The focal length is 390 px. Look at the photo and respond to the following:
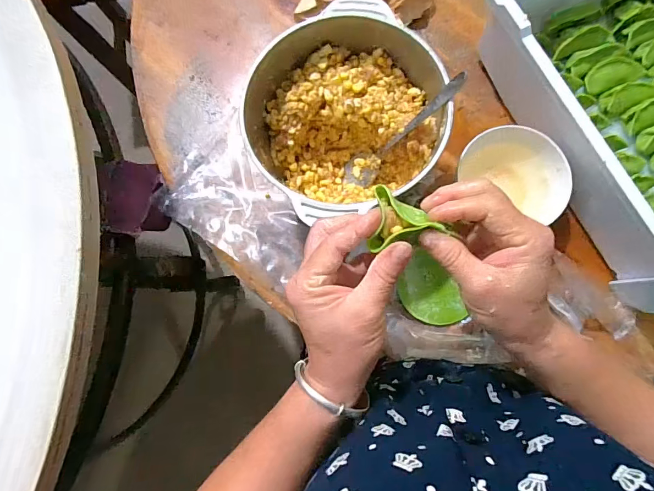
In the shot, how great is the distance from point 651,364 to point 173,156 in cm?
59.6

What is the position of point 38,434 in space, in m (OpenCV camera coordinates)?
(-0.193, 0.126, 0.272)

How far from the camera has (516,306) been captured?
9.55 inches

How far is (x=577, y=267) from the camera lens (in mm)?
424

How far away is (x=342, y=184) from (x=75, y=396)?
0.303 metres

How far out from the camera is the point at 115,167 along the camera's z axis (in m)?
0.447

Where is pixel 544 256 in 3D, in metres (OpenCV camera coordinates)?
(0.137, 0.007, 0.238)

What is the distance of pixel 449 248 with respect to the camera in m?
0.257

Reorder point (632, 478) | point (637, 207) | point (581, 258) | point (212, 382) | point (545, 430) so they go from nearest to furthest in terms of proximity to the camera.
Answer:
point (632, 478) → point (545, 430) → point (637, 207) → point (581, 258) → point (212, 382)

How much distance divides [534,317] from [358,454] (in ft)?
0.454

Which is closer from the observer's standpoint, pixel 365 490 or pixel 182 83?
pixel 365 490

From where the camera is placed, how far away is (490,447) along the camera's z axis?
0.747 ft

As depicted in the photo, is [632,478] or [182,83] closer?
[632,478]

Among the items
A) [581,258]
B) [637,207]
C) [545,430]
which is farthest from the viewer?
[581,258]

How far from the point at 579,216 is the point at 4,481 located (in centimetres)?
56.2

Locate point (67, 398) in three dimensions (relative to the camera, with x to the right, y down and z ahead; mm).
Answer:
(-182, 107, 284)

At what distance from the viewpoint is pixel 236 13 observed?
0.512m

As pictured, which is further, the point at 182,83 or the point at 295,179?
the point at 182,83

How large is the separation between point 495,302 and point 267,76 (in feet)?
0.949

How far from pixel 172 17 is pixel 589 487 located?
0.636m

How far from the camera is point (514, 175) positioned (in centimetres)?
44.4

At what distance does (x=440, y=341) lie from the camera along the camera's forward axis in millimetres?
418

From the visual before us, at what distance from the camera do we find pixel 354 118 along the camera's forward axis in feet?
1.283
